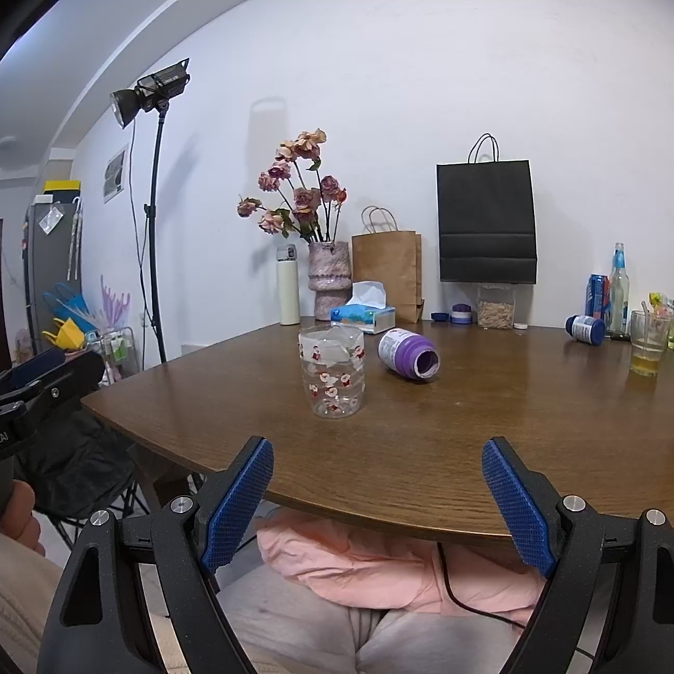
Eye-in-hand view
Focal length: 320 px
If pixel size alone were used to judge real size, would that method overestimate or underestimate the purple cup relative to the vase? overestimate
Suppose someone stood far beyond both objects, looking straight back toward the camera. Which would be farther from them, the purple cup or the vase? the purple cup
